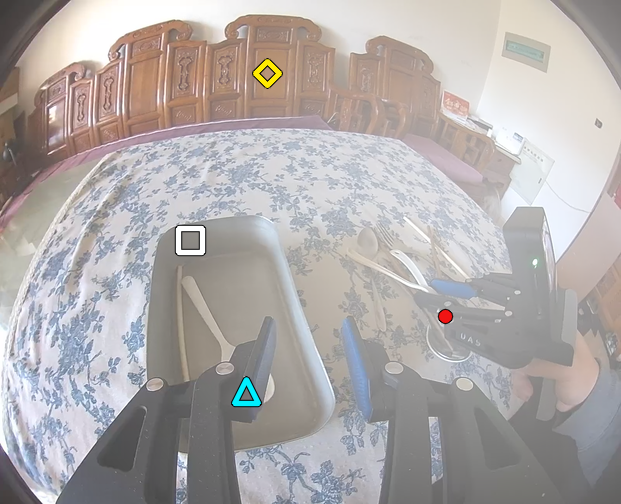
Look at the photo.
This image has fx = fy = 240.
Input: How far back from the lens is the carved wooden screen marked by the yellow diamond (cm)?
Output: 94.9 centimeters
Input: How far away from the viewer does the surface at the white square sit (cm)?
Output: 23.4 centimeters
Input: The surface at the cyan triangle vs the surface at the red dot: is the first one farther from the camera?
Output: no
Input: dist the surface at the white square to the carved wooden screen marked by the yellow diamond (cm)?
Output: 121.6 centimeters
